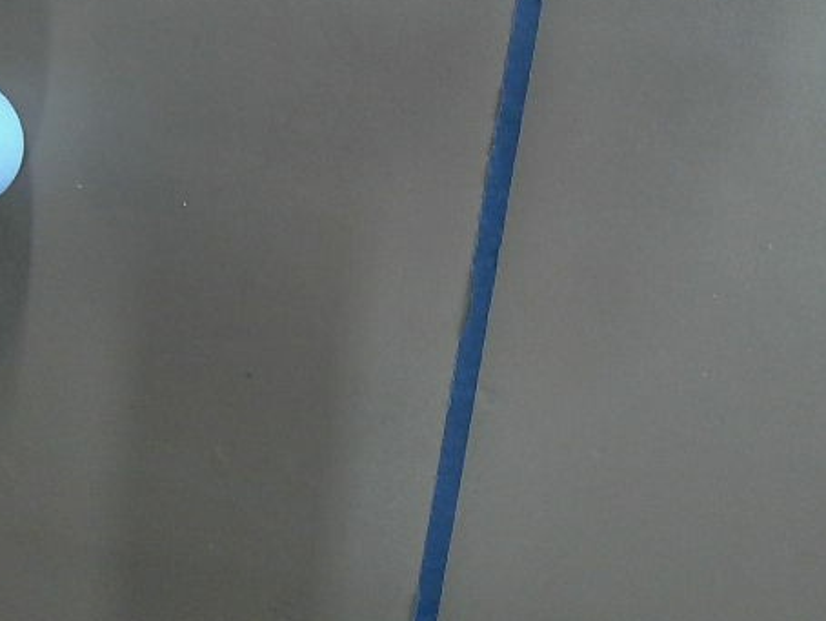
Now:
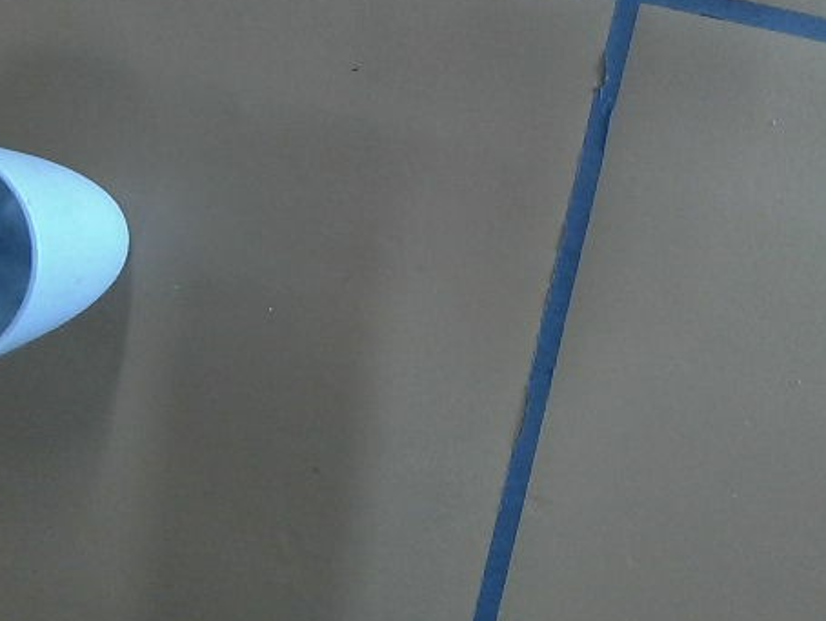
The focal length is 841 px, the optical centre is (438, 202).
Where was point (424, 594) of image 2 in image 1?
[374, 500]
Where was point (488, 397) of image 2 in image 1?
[429, 285]
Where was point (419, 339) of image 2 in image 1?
[349, 227]
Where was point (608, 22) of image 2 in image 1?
out of view
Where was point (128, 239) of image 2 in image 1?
[22, 137]
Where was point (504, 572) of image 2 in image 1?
[459, 472]
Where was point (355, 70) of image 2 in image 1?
out of view
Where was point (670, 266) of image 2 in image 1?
[621, 128]
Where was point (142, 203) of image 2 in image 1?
[35, 95]
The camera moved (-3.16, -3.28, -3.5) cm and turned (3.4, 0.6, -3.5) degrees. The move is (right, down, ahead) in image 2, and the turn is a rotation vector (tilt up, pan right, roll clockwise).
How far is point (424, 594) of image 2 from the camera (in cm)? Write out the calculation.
Same point in image 1: (374, 500)
Lens distortion: small
Without the rotation = (374, 500) rotated by (-3.4, -0.6, 3.5) degrees = (343, 553)
Shift in x = 343 - 424 = -81 px
Pixels from centre = 343 - 438 = -95 px
Depth = (focal length * move right - pixels from centre * move ahead) / shift = (841 * (-3.16) - (-95) * (-3.5)) / (-81) = (-2657.56 - 332.5) / (-81) = -2990.06 / (-81) = 36.9 cm
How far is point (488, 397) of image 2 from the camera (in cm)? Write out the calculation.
Same point in image 1: (429, 285)
Lens distortion: small
Without the rotation = (429, 285) rotated by (-3.4, -0.6, 3.5) degrees = (413, 335)
Shift in x = 413 - 488 = -75 px
Pixels from centre = 413 - 438 = -25 px
Depth = (focal length * move right - pixels from centre * move ahead) / shift = (841 * (-3.16) - (-25) * (-3.5)) / (-75) = (-2657.56 - 87.5) / (-75) = -2745.06 / (-75) = 36.6 cm
